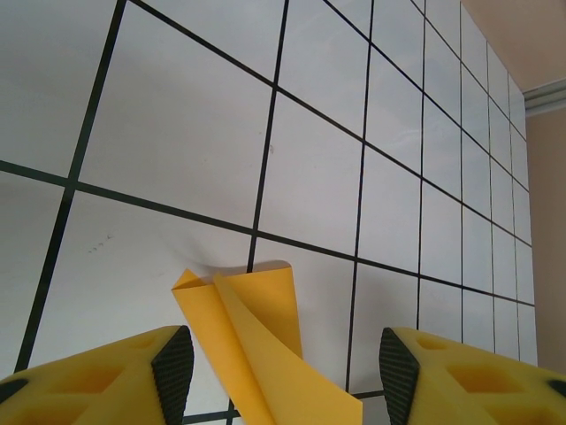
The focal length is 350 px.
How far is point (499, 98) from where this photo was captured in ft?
1.86

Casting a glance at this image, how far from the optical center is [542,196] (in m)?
0.66

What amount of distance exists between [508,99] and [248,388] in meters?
0.66

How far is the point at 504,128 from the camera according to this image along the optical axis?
1.867 ft

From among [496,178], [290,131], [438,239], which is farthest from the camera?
[496,178]

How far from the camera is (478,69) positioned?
0.51 meters

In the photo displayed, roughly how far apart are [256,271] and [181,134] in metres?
0.09

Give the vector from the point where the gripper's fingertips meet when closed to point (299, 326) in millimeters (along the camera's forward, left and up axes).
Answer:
(133, -10, -38)

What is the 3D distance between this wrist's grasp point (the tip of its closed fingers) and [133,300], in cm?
9.6

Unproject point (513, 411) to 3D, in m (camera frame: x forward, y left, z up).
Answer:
(0.057, -0.038, -0.032)

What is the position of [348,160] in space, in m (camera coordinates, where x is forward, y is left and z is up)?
(0.278, -0.053, 0.043)

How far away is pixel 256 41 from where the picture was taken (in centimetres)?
22.7

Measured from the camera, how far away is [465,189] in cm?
43.3

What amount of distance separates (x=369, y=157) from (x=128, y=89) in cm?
19.8

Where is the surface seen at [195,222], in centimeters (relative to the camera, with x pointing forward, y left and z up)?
(18.5, 4.5, -0.4)

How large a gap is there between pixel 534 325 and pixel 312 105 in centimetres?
56.6

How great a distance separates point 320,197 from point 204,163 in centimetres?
9.4

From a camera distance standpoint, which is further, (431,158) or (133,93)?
(431,158)

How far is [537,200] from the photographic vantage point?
25.97 inches

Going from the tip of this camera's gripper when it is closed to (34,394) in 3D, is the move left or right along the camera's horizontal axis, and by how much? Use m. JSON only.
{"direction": "left", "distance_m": 0.044}

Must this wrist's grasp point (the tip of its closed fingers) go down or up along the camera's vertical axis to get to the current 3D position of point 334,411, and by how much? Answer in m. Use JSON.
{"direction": "down", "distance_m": 0.066}

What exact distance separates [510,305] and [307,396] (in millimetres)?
455

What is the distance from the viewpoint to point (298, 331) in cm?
22.4

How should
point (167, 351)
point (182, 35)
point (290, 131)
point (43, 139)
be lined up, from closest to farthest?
point (167, 351), point (43, 139), point (182, 35), point (290, 131)

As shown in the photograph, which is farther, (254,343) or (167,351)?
(254,343)

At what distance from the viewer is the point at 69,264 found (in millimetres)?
145
